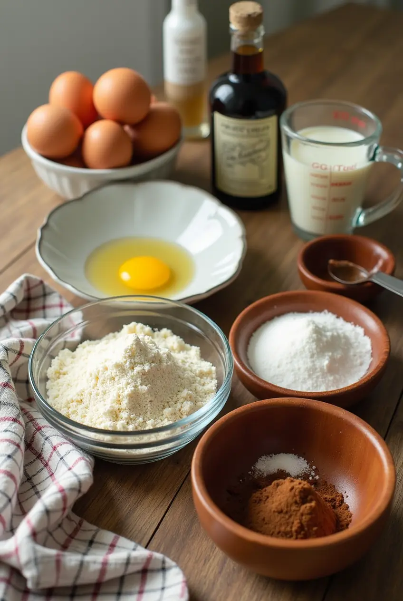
Comparing the white powder in bowl at x=130, y=380 with the brown egg at x=122, y=96, the object at greater depth is the brown egg.
The width of the brown egg at x=122, y=96 is 5 cm.
Taking its longest dimension, the bowl of eggs at x=100, y=133 measures about 13 cm.
Of the two, the small wooden bowl at x=323, y=450 and the white ceramic bowl at x=144, y=221, the farther is the white ceramic bowl.
